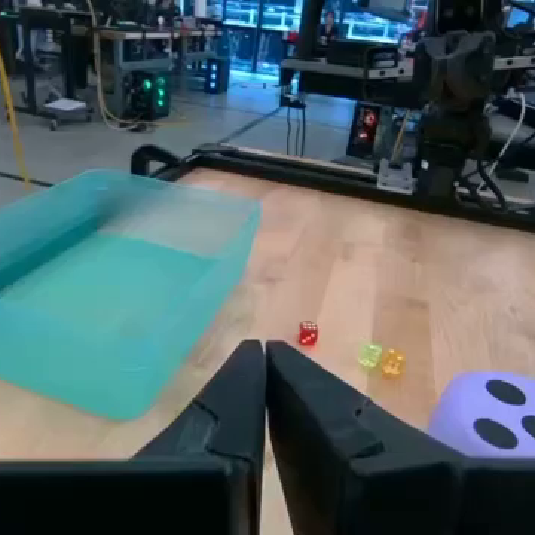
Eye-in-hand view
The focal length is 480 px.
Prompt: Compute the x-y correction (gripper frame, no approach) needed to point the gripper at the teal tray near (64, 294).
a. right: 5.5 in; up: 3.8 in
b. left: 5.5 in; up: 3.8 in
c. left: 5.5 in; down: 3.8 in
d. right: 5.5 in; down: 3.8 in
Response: c

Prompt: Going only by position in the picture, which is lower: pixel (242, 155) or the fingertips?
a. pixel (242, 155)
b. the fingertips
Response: b

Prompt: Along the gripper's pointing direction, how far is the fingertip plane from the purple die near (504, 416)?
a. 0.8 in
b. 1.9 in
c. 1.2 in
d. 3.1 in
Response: d

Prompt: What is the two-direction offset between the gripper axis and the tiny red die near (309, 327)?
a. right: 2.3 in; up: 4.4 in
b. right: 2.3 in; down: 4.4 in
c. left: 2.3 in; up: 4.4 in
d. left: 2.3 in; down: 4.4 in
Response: b

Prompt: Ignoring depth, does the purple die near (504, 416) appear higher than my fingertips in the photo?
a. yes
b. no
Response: b

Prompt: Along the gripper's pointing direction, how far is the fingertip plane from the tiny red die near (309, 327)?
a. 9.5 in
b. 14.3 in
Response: a

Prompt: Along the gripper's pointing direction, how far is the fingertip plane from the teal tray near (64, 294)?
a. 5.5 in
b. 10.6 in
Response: b

